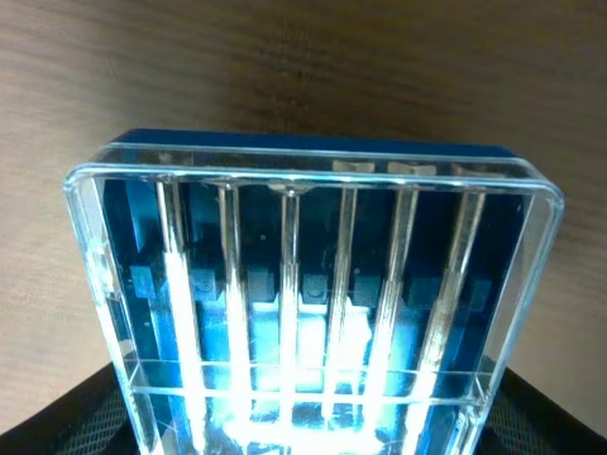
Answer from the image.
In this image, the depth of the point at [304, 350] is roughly 7.3 cm.
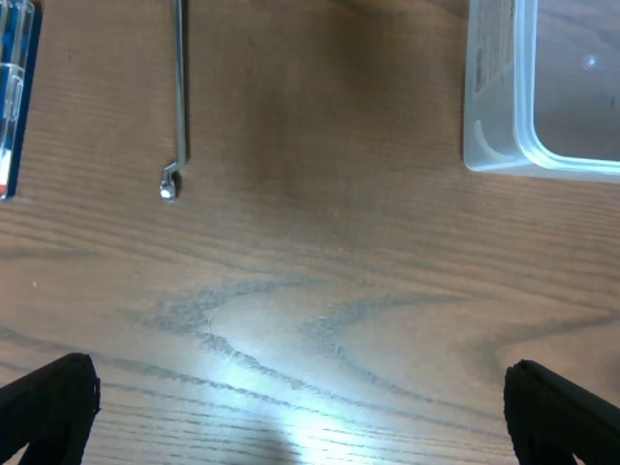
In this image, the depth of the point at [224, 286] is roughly 27.8 cm.
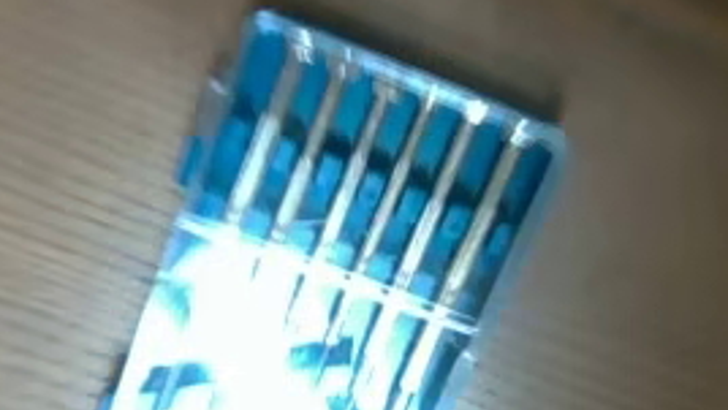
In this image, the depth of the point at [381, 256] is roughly 19.6 cm.
